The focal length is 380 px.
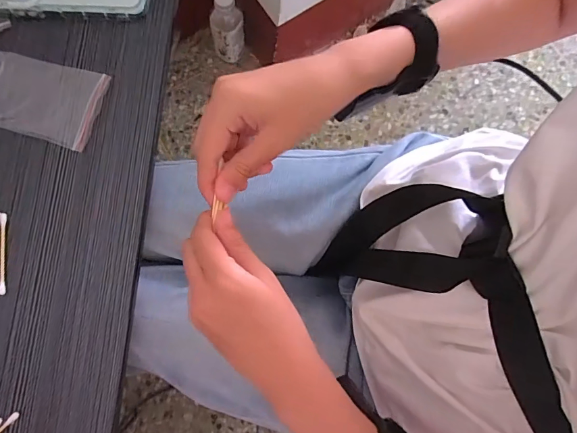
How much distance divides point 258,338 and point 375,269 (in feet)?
0.50

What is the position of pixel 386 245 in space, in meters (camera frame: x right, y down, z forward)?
(0.087, 0.026, 0.352)

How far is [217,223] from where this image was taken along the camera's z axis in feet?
0.82

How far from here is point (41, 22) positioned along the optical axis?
1.149 ft

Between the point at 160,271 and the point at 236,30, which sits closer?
the point at 160,271

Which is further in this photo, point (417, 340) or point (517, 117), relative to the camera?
point (517, 117)

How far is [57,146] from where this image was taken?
325 mm

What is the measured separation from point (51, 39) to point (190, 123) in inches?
19.98

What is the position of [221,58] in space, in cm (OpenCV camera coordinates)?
(-16.2, -37.5, 88.3)

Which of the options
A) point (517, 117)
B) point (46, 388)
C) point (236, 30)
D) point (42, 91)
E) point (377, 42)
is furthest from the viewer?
point (517, 117)

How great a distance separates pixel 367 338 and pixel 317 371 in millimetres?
122

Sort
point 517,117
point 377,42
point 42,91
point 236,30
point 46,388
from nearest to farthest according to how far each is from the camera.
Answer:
point 377,42, point 46,388, point 42,91, point 236,30, point 517,117

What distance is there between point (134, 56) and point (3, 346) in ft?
0.95

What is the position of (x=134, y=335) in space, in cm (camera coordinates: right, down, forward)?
(-14.3, 11.0, 34.0)

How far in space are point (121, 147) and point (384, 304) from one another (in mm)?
281

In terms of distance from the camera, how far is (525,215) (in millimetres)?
287

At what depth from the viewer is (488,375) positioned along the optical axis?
30.9cm

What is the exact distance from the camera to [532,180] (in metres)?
0.28

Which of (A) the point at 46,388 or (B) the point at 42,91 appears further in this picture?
(B) the point at 42,91

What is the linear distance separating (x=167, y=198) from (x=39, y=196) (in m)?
0.11

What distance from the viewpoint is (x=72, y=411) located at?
0.980 feet

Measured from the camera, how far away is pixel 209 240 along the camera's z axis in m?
0.24

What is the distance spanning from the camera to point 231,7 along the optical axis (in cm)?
73.9
